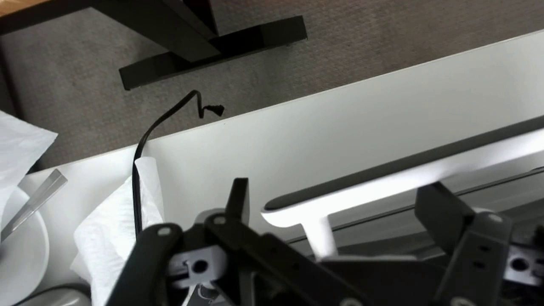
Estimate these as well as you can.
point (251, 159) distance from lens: 35.6 centimetres
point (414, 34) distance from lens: 105.5 centimetres
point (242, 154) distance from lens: 35.6 centimetres
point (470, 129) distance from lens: 33.0 centimetres
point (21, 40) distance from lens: 115.9 centimetres
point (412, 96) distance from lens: 33.1 centimetres
